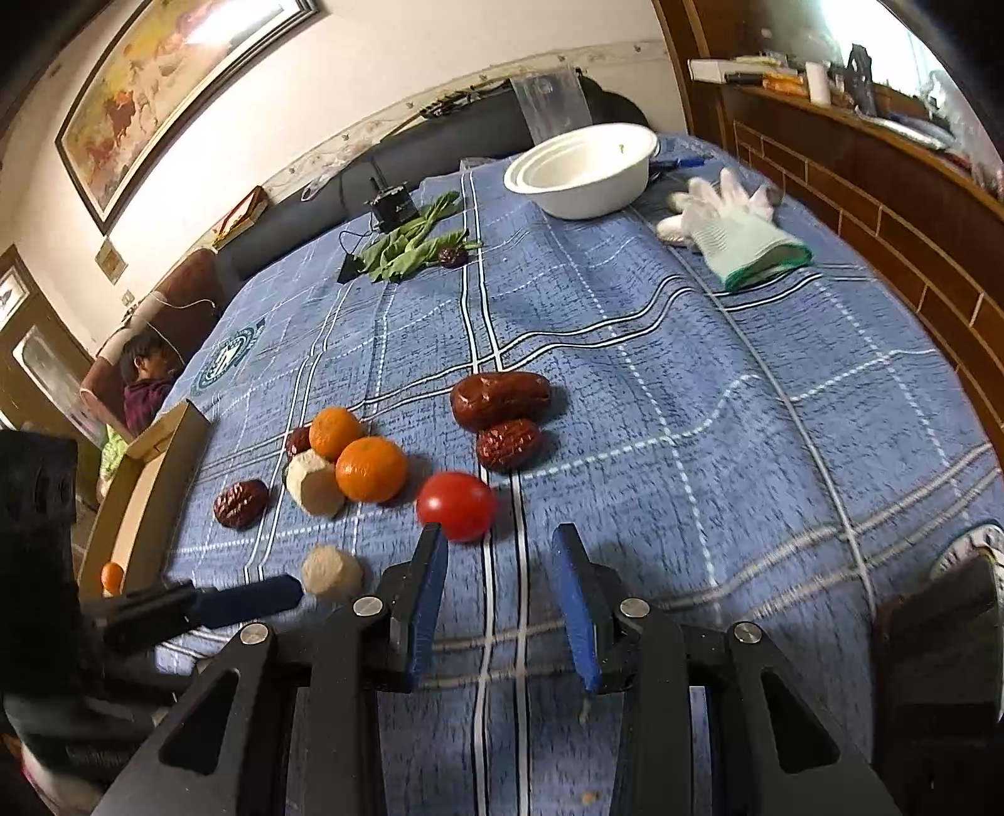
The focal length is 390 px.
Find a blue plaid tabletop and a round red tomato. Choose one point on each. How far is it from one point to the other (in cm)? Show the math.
Blue plaid tabletop: at (722, 439), depth ≈ 13.9 cm
Round red tomato: at (456, 505), depth ≈ 14.7 cm
Offset across the image ≈ 11.1 cm
Depth offset = 14.7 - 13.9 = 0.8 cm
Total distance = √(offset across the image² + depth offset²) = √(11.1² + 0.8²) = 11.1 cm
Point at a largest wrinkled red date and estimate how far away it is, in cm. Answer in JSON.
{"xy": [499, 398], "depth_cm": 17.5}
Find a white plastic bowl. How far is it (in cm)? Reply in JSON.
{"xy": [583, 170], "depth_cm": 32.7}
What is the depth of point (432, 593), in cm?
9.2
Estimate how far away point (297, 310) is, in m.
0.423
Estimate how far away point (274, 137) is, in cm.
108.1
